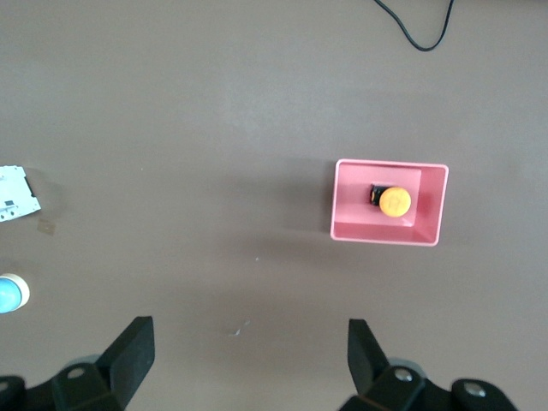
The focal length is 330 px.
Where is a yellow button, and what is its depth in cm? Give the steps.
Position in the image: (395, 203)
Edge pixels: (379, 202), (410, 202)
Apparent size = 410 - 379 = 31 px
True size ≈ 3.9 cm
Depth = focal length * true size / apparent size = 330 * 3.9 / 31 = 41.5 cm
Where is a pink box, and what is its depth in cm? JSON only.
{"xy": [356, 220], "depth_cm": 51.4}
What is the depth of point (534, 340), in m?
0.533
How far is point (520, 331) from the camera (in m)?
0.532
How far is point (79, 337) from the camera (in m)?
0.580
